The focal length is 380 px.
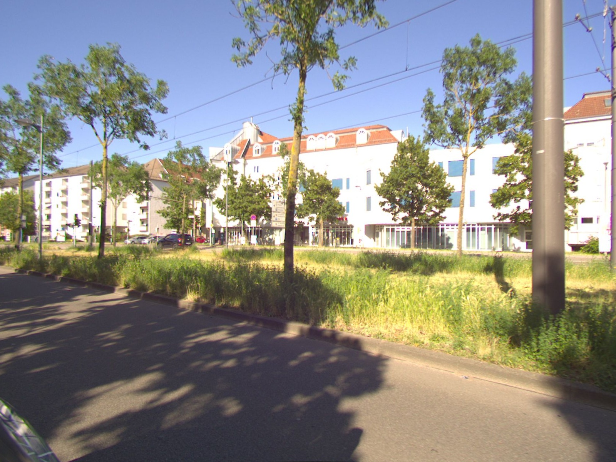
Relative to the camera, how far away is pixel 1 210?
76458 mm

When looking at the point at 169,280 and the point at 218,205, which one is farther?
the point at 218,205

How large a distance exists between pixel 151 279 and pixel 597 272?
12.2 m

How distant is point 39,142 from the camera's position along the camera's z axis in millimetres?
21210

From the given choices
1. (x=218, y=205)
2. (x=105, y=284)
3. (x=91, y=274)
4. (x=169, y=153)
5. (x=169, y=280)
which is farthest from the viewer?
(x=218, y=205)

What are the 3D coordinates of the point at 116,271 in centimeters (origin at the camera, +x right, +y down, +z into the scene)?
(-526, 109, 1077)

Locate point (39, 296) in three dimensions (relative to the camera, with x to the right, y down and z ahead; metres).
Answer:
(-6.62, 1.58, 9.69)

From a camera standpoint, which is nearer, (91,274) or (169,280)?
(169,280)

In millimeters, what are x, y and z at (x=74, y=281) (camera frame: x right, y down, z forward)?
(-6923, 1464, 11644)

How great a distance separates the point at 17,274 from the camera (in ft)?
50.9

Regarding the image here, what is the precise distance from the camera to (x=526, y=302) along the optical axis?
736cm

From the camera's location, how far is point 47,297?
963 centimetres

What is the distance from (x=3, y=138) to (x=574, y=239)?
4484cm

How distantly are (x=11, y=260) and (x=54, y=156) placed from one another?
514 cm

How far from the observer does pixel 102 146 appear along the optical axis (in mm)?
13393

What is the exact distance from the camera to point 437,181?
31975 millimetres

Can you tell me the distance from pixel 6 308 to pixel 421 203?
29.1 m

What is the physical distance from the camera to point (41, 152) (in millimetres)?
17040

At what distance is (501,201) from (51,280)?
93.7ft

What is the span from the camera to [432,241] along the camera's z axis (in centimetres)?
4304

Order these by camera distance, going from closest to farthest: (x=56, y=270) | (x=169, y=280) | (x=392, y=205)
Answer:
1. (x=169, y=280)
2. (x=56, y=270)
3. (x=392, y=205)

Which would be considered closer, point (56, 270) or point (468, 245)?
point (56, 270)

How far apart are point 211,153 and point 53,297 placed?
2329 inches
